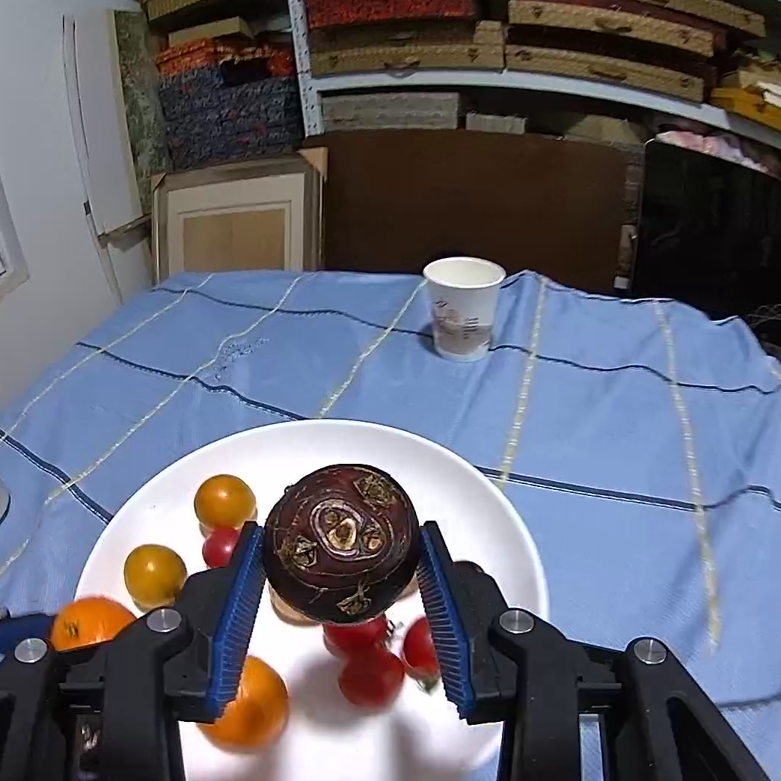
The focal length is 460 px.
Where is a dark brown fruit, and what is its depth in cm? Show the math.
Position in the image: (341, 534)
Edges: (340, 465), (340, 623)
Size in the image = 623 - 465 = 158 px
Physical size ≈ 3.9 cm
Distance from the camera = focal length × physical size / size in the image = 460 × 3.9 / 158 = 11.4 cm
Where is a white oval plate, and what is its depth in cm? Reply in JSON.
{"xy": [345, 770], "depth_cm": 16.8}
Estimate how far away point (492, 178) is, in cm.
104.2
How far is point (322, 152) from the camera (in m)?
1.145
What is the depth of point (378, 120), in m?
1.107
